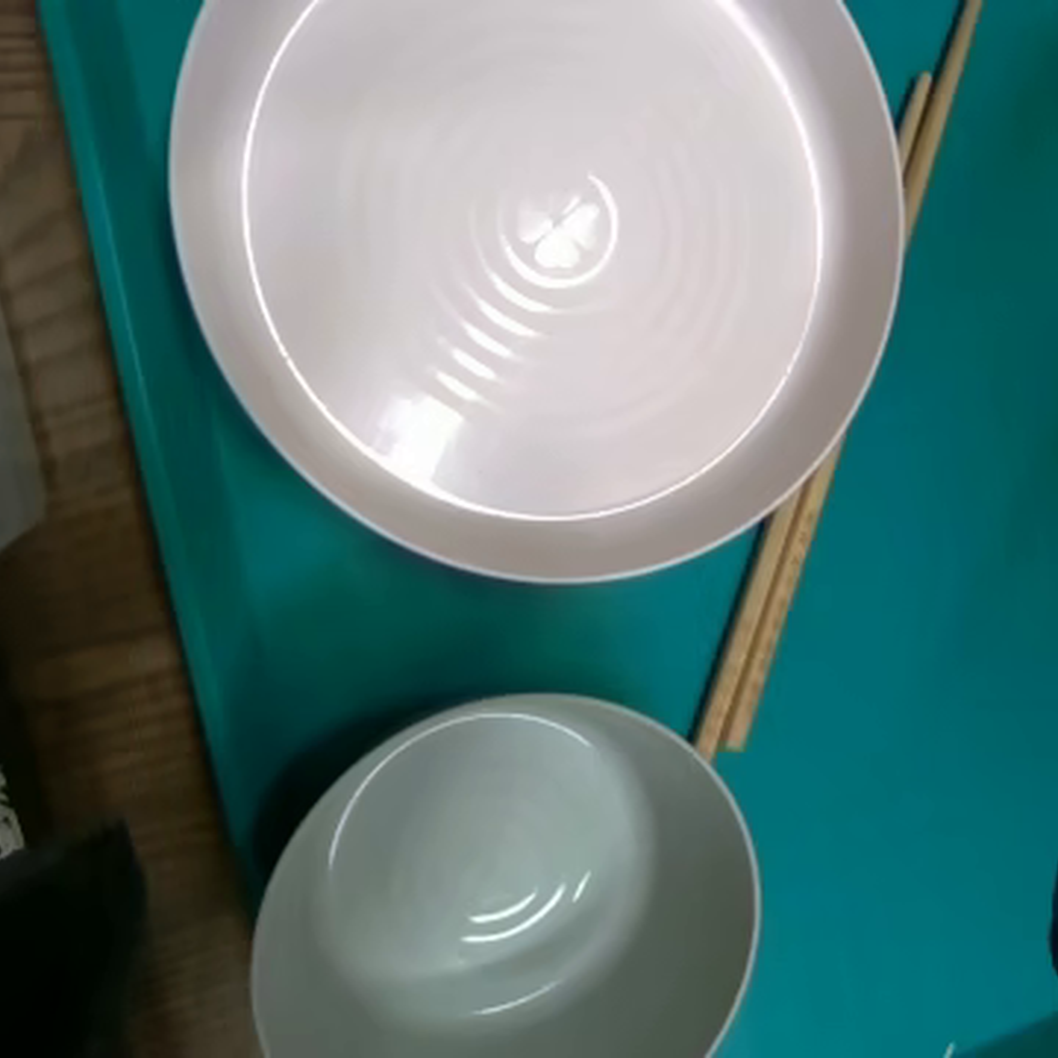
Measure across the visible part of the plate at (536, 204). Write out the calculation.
True span: about 18.5 cm
Edge pixels: (189, 290), (894, 290)
Apparent span = 894 - 189 = 705 px
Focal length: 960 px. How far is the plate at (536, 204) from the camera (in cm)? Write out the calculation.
Distance from the camera = focal length * true span / apparent span = 960 * 18.5 / 705 = 25.2 cm
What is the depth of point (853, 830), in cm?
30.3
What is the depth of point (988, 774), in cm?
31.7
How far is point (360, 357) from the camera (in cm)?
24.1
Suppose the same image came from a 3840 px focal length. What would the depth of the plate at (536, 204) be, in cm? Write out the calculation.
Distance from the camera = focal length * true span / apparent span = 3840 * 18.5 / 705 = 100.8 cm
